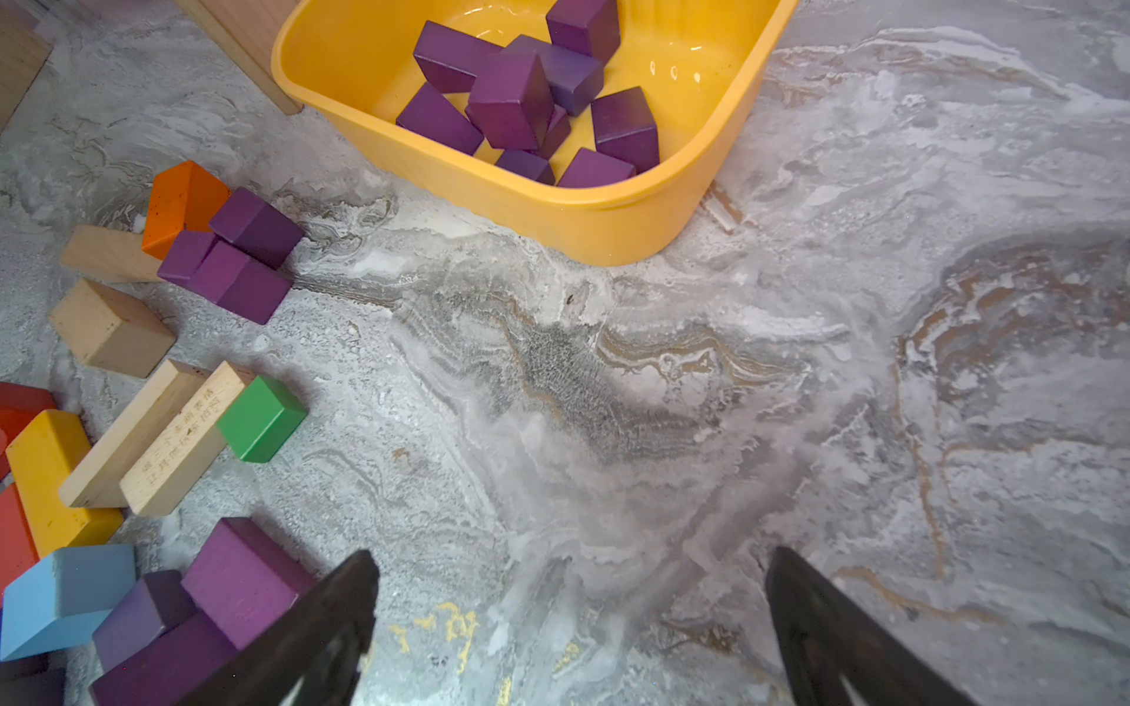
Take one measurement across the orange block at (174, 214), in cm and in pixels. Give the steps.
True size ≈ 6.3 cm
Edges: (150, 255), (203, 168)
Size in pixels = sqrt((203 - 150)^2 + (255 - 168)^2) = 102 px
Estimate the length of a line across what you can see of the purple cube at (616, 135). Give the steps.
True size ≈ 2.9 cm
Edges: (595, 142), (655, 124)
Size in pixels = sqrt((655 - 595)^2 + (142 - 124)^2) = 63 px
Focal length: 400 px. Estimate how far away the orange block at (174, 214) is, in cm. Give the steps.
Distance = focal length * true size / size in pixels = 400 * 6.3 / 102 = 24.7 cm
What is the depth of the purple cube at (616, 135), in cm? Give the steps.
Distance = focal length * true size / size in pixels = 400 * 2.9 / 63 = 18.4 cm
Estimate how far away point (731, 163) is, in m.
0.202
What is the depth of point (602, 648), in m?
0.146
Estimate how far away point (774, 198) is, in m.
0.190
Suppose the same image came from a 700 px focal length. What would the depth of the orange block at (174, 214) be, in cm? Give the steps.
Distance = focal length * true size / size in pixels = 700 * 6.3 / 102 = 43.2 cm
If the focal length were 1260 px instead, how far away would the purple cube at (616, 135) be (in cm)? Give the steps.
Distance = focal length * true size / size in pixels = 1260 * 2.9 / 63 = 58.0 cm
